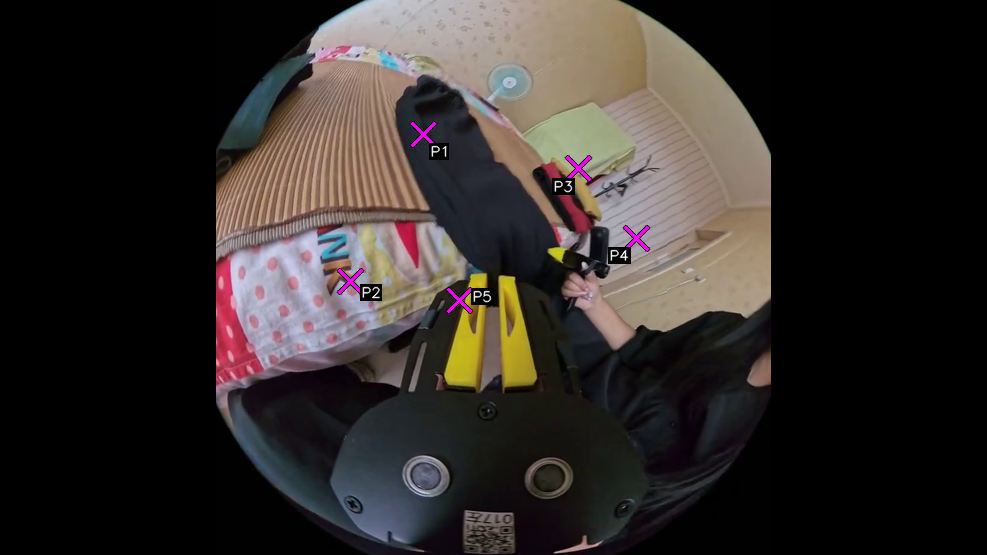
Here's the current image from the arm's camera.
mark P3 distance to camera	176.2 centimeters.
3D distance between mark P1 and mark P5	30.3 centimeters.
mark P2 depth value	12.2 centimeters.
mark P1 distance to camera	21.8 centimeters.
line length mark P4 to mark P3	135.3 centimeters.
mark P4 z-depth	199.0 centimeters.
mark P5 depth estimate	9.9 centimeters.
